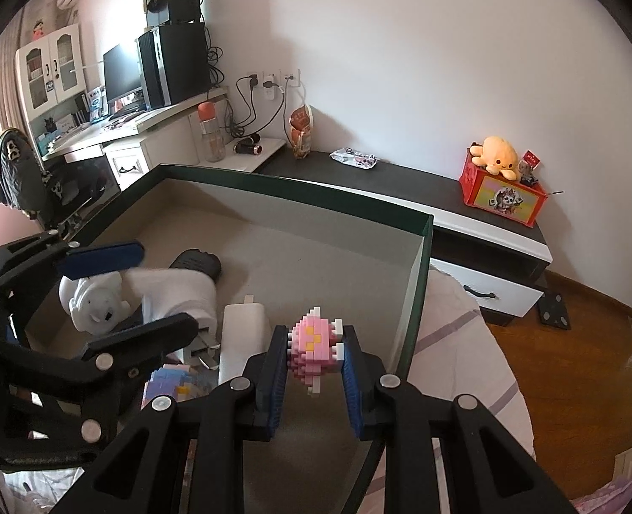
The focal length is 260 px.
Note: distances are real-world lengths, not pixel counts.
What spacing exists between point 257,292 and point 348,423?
0.113 m

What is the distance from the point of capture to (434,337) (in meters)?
0.162

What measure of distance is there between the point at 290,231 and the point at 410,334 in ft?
0.482

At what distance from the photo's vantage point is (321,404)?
13.3 centimetres

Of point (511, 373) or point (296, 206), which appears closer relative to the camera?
point (511, 373)

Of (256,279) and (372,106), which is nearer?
(256,279)

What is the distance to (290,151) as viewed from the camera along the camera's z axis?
3.680 feet

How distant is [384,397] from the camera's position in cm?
7.2

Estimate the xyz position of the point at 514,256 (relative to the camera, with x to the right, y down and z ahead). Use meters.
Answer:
(0.753, -0.013, 0.781)

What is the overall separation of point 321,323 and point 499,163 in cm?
93.3

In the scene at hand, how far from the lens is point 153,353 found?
0.275ft

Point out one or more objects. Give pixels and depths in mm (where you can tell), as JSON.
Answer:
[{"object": "computer", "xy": [173, 63]}, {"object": "pale striped cover", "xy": [465, 339], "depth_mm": 159}, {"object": "white fan-like gadget", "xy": [181, 292], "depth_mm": 127}, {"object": "white charger", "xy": [245, 330], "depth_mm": 125}, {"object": "green-rimmed box", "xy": [317, 190], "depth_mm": 198}]

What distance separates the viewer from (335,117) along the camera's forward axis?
3.291 ft

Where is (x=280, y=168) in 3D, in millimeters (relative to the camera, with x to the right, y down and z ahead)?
(-143, -361, 1011)

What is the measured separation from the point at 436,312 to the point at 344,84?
1.029m

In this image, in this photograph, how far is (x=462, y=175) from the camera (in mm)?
933

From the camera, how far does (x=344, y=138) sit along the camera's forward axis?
41.66 inches

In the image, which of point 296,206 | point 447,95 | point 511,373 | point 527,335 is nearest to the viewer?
point 511,373
